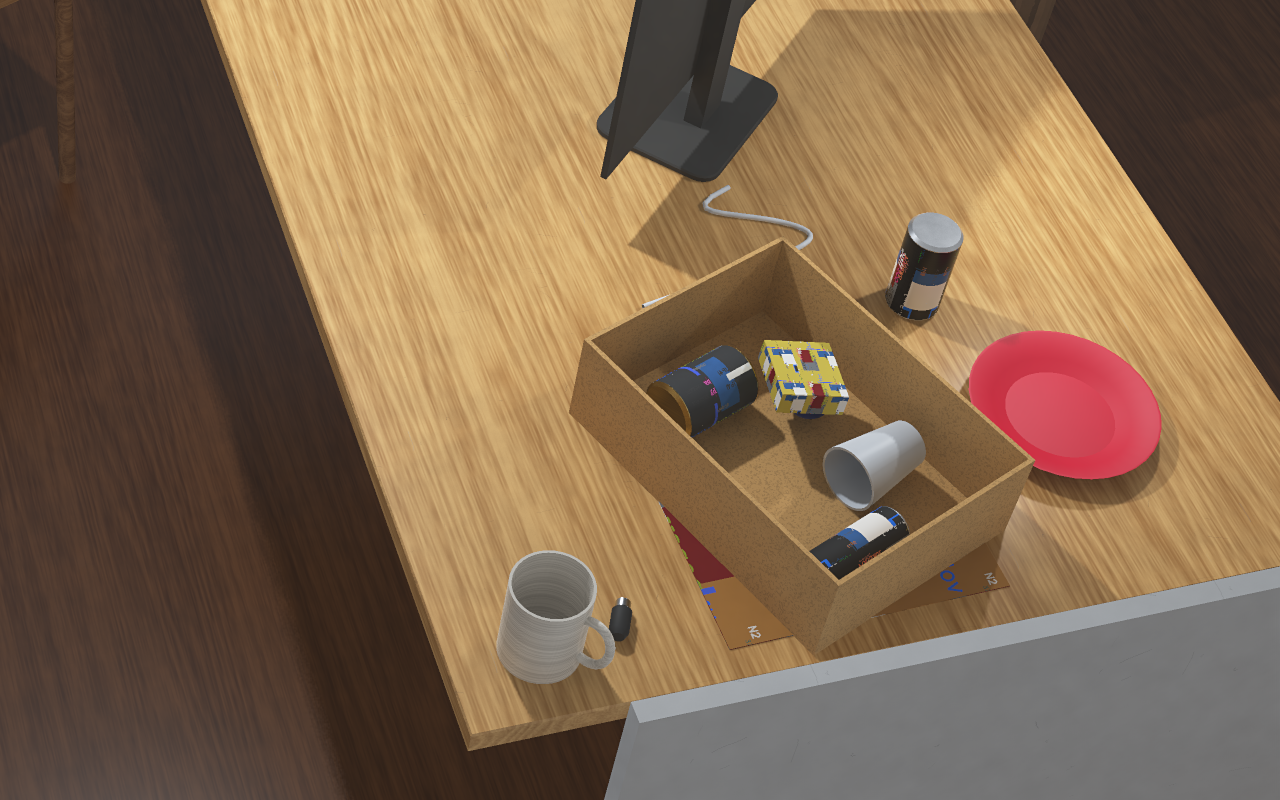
[request] Point x=933, y=613 and the monitor located at x=684, y=89: which is further from the camera?
[reply] The monitor located at x=684, y=89 is the more distant one.
[request] Estimate the camera's range to the can located at x=707, y=389.
[reply] Approximately 2.60 m.
[request] Distance, the plate located at x=1067, y=403 to the can located at x=707, y=389?
[reply] About 0.46 m, straight-line.
[request] If I'm looking through this camera, how far away is the mug located at x=547, y=639?
[reply] 2.34 m.
